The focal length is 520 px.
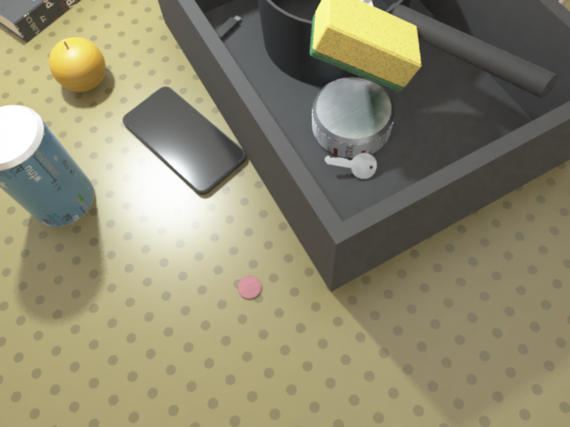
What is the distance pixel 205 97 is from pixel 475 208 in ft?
1.045

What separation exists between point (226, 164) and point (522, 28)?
32.4 cm

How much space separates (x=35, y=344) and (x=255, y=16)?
444mm

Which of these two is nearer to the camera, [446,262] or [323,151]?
[446,262]

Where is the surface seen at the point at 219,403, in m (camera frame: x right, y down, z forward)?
(-0.057, 0.166, 0.452)

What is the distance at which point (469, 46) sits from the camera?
46.7cm

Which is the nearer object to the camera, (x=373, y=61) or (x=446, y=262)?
(x=373, y=61)

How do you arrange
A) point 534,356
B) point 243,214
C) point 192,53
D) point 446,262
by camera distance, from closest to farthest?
point 534,356, point 446,262, point 243,214, point 192,53

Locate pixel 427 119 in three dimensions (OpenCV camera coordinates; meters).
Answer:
(0.156, -0.103, 0.567)

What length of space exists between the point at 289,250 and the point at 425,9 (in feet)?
1.161

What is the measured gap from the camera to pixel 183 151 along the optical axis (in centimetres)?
55.6

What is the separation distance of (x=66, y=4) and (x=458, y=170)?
0.537 m

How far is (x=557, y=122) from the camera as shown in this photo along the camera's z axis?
16.52 inches

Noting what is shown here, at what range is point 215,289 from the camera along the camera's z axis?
497mm

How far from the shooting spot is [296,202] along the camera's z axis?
44.2 centimetres

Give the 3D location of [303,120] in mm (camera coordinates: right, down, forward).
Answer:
(20, -102, 573)

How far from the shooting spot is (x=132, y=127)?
0.573 meters

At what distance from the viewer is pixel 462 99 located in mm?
576

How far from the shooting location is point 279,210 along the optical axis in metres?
0.531

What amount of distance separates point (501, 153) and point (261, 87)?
11.33 inches

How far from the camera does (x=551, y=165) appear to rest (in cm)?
52.2

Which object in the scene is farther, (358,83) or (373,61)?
(358,83)

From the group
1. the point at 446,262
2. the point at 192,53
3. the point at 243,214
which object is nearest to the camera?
the point at 446,262
